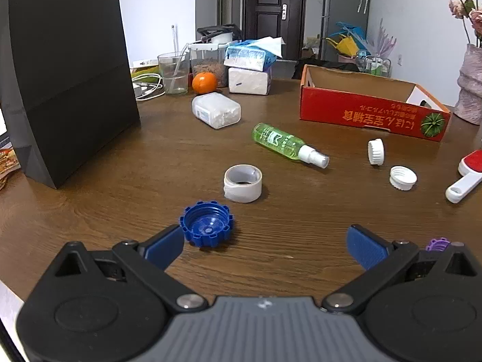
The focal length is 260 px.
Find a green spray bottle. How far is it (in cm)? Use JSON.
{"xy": [291, 146], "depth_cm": 37.2}
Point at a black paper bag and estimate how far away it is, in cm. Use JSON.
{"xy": [63, 77], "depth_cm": 27.9}
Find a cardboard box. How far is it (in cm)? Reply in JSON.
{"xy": [335, 97], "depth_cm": 46.7}
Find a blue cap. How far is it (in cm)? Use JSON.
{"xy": [206, 222], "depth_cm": 26.8}
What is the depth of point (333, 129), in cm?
48.3
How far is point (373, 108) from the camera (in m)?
0.463
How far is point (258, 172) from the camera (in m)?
0.315
